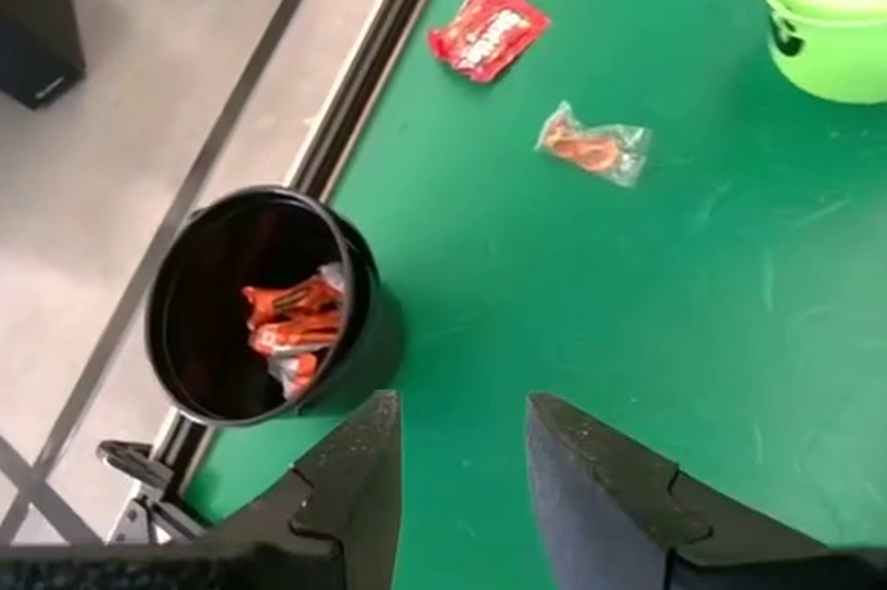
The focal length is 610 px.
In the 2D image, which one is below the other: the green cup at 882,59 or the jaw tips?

the jaw tips

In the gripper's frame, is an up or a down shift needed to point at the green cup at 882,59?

up

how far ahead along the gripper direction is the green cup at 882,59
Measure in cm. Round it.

24 cm

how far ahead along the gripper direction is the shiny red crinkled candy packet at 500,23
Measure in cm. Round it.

42 cm

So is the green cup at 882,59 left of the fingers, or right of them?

right

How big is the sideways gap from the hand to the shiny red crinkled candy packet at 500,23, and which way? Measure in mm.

right by 57 mm

